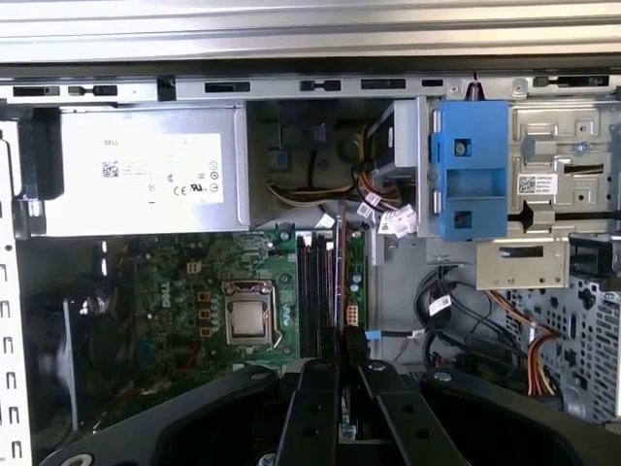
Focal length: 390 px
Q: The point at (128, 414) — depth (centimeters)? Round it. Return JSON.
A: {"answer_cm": 35}
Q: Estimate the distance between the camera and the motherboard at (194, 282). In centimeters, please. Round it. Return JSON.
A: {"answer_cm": 39}
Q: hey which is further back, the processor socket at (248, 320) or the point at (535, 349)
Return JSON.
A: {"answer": "processor socket at (248, 320)"}
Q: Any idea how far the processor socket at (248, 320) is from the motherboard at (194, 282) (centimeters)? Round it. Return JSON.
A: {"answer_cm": 7}
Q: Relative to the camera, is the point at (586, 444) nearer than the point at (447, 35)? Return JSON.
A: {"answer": true}
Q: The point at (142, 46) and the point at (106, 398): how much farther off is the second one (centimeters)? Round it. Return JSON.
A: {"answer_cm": 7}
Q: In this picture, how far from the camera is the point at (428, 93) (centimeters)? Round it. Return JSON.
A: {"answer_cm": 23}
